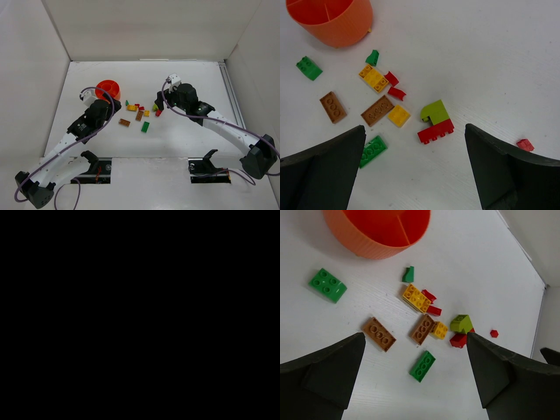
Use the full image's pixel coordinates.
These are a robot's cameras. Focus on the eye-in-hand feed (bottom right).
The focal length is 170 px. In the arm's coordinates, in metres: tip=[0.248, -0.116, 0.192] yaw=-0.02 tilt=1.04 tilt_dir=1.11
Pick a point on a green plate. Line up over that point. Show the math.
Green plate: at (422, 366)
Going straight down, the gripper lands at: (356, 327)
Error right in the picture ≈ 0.142 m
Error up in the picture ≈ -0.089 m
Picture right, in the arm's axes = (cos(yaw), sin(yaw)) = (cos(-0.02), sin(-0.02)) = (1.000, -0.020)
Picture up, in the arm's axes = (-sin(yaw), cos(yaw)) = (0.020, 1.000)
Move = error right · picture right + error up · picture up = 0.142 · (1.000, -0.020) + (-0.089) · (0.020, 1.000) = (0.140, -0.092) m
New position = tip + move = (0.248, -0.116) + (0.140, -0.092) = (0.388, -0.208) m
Distance to move = √(0.140² + (-0.092)²) = 0.168 m
Lined up before the move (within 0.02 m)? 0.168 ≥ 0.02, so no
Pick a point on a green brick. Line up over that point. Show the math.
Green brick: at (327, 285)
Going straight down, the gripper lands at: (356, 327)
Error right in the picture ≈ -0.046 m
Error up in the picture ≈ 0.066 m
Picture right, in the arm's axes = (cos(yaw), sin(yaw)) = (cos(-0.02), sin(-0.02)) = (1.000, -0.020)
Picture up, in the arm's axes = (-sin(yaw), cos(yaw)) = (0.020, 1.000)
Move = error right · picture right + error up · picture up = -0.046 · (1.000, -0.020) + 0.066 · (0.020, 1.000) = (-0.045, 0.067) m
New position = tip + move = (0.248, -0.116) + (-0.045, 0.067) = (0.203, -0.049) m
Distance to move = √((-0.045)² + 0.067²) = 0.081 m
Lined up before the move (within 0.02 m)? 0.081 ≥ 0.02, so no
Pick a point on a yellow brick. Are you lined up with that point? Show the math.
Yellow brick: at (417, 297)
Going straight down, the gripper lands at: (356, 327)
Error right in the picture ≈ 0.116 m
Error up in the picture ≈ 0.058 m
Picture right, in the arm's axes = (cos(yaw), sin(yaw)) = (cos(-0.02), sin(-0.02)) = (1.000, -0.020)
Picture up, in the arm's axes = (-sin(yaw), cos(yaw)) = (0.020, 1.000)
Move = error right · picture right + error up · picture up = 0.116 · (1.000, -0.020) + 0.058 · (0.020, 1.000) = (0.117, 0.056) m
New position = tip + move = (0.248, -0.116) + (0.117, 0.056) = (0.365, -0.060) m
Distance to move = √(0.117² + 0.056²) = 0.130 m
Lined up (within 0.02 m)? 0.130 ≥ 0.02, so no
